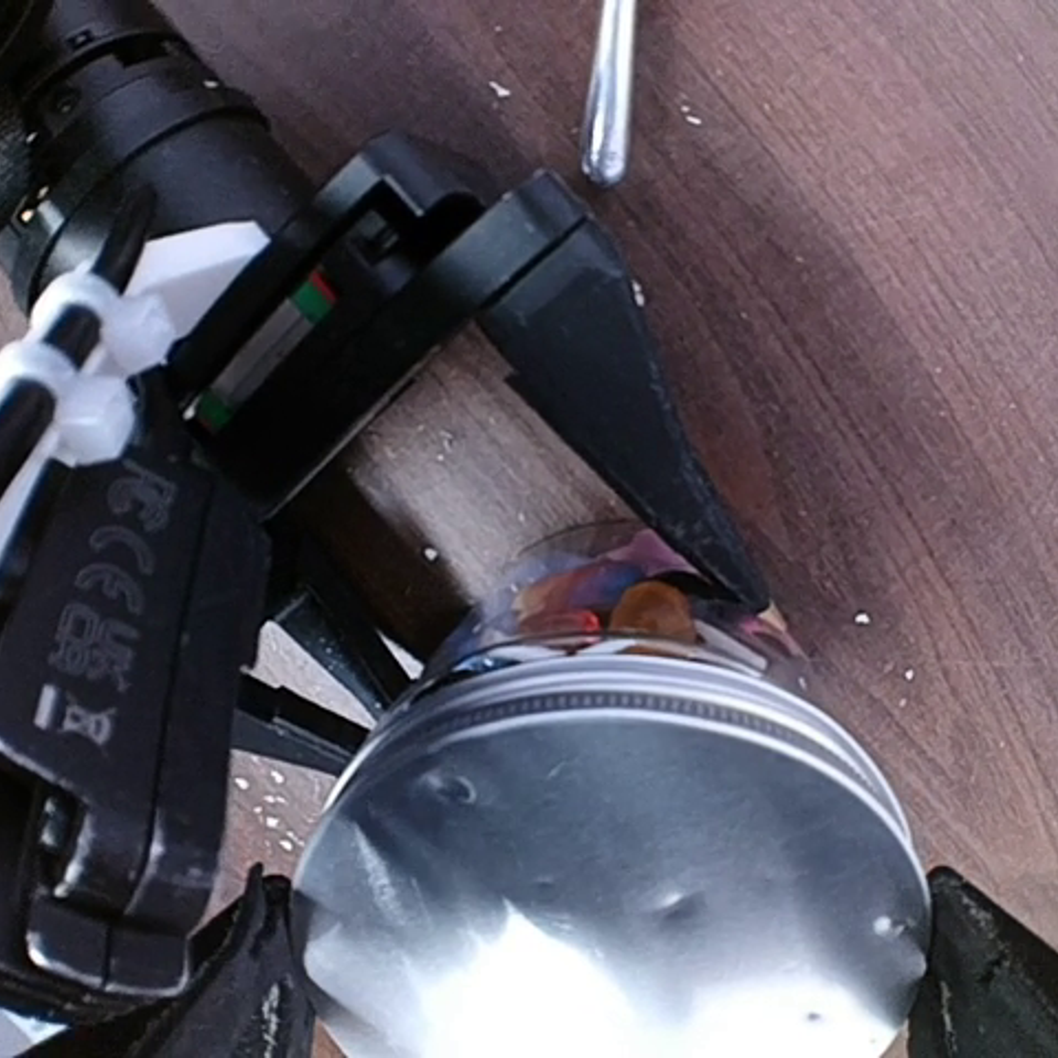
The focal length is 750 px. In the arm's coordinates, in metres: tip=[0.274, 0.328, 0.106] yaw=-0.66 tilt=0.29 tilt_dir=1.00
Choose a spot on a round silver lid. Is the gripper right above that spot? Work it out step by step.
Round silver lid: at (627, 858)
Spot straight below the gripper: (609, 925)
Offset right in the image ≈ 0.002 m
Offset up in the image ≈ 0.017 m
Image right, in the arm's axes = (cos(yaw), sin(yaw)) = (cos(-0.66), sin(-0.66)) = (0.790, -0.613)
Image up, in the arm's axes = (-sin(yaw), cos(yaw)) = (0.613, 0.790)
Move = offset right × image right + offset up × image up = 0.002 × (0.790, -0.613) + 0.017 × (0.613, 0.790) = (0.012, 0.012) m
Target = tip + move = (0.274, 0.328) + (0.012, 0.012) = (0.286, 0.340) m
Distance to move = √(0.012² + 0.012²) = 0.017 m
Lined up (within 0.02 m)? 0.017 < 0.02, so yes
